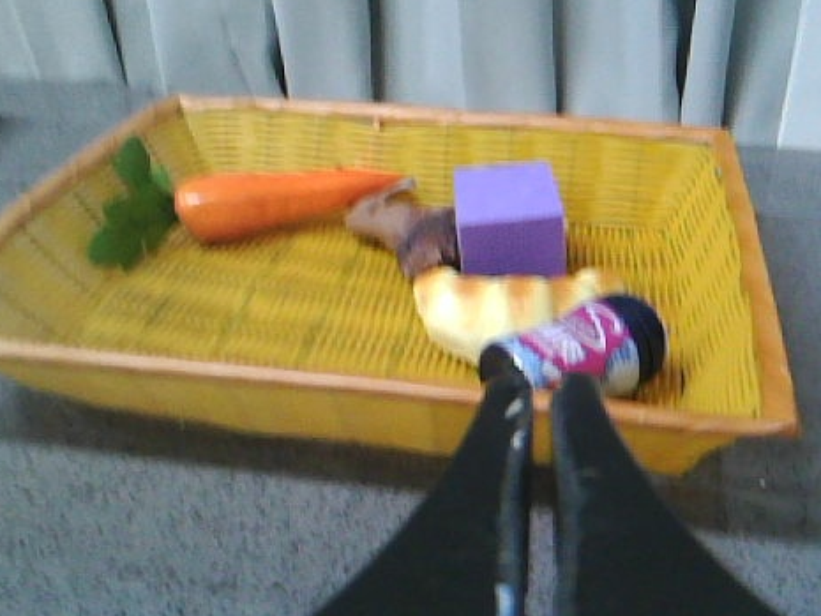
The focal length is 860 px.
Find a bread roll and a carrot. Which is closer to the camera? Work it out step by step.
Bread roll: at (466, 309), depth ≈ 44.1 cm
Carrot: at (225, 207), depth ≈ 53.1 cm
Depths: 44.1 < 53.1
Answer: bread roll
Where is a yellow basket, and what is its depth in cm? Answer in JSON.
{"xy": [286, 334], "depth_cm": 47.1}
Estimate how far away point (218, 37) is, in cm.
73.7
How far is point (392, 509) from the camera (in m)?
0.378
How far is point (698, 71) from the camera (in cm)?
70.2
